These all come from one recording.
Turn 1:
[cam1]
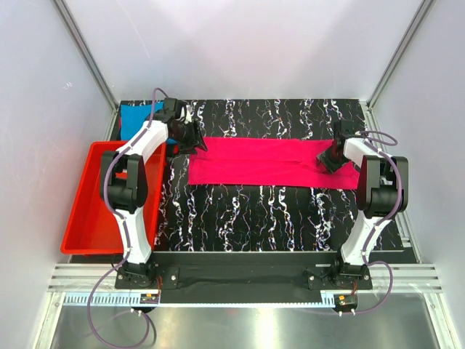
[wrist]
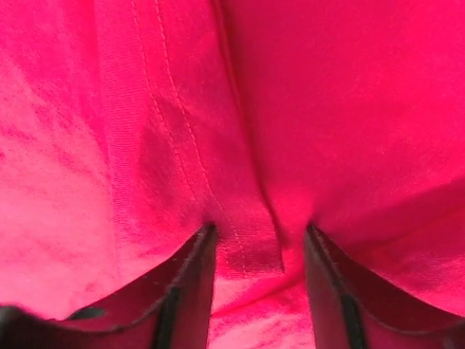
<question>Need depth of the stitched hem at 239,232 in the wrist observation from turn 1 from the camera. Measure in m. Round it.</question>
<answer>0.15 m</answer>
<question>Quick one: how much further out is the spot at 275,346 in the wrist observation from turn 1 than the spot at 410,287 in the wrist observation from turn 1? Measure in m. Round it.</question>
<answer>0.04 m</answer>
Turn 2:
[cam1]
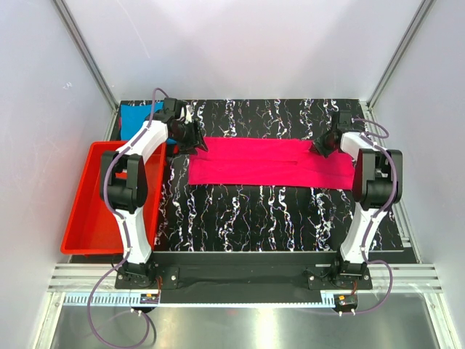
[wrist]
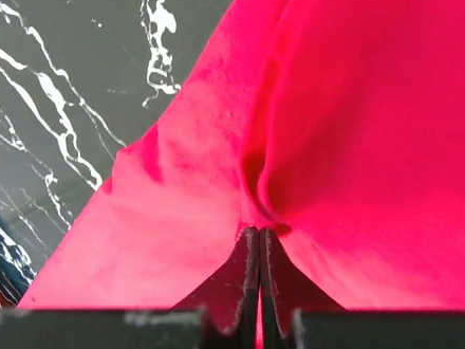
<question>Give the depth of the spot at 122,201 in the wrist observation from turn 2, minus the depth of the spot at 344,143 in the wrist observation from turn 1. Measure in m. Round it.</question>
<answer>0.09 m</answer>
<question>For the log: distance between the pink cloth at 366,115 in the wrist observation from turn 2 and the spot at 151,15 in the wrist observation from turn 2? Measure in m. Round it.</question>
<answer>0.09 m</answer>
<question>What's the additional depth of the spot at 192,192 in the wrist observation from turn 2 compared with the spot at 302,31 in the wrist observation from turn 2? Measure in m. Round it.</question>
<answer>0.06 m</answer>
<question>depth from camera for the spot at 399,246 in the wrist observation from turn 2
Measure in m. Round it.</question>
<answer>0.13 m</answer>
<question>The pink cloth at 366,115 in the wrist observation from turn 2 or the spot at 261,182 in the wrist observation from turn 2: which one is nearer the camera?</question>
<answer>the pink cloth at 366,115 in the wrist observation from turn 2</answer>
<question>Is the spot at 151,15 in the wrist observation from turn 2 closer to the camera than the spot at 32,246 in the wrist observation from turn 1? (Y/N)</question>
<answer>Y</answer>
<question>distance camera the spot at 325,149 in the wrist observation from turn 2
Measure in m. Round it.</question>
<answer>0.13 m</answer>
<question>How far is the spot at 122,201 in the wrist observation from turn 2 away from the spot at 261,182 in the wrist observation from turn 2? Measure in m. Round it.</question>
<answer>0.09 m</answer>
